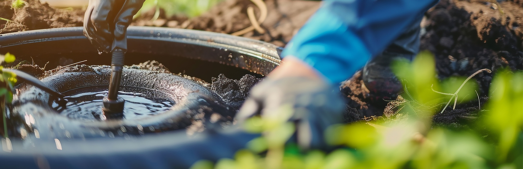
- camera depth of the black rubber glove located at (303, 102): 54.8 centimetres
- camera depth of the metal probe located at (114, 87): 77.5 centimetres
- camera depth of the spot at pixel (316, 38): 64.3 centimetres
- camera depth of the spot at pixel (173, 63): 112.0 centimetres
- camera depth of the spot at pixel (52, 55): 102.2 centimetres
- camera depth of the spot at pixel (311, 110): 54.5 centimetres
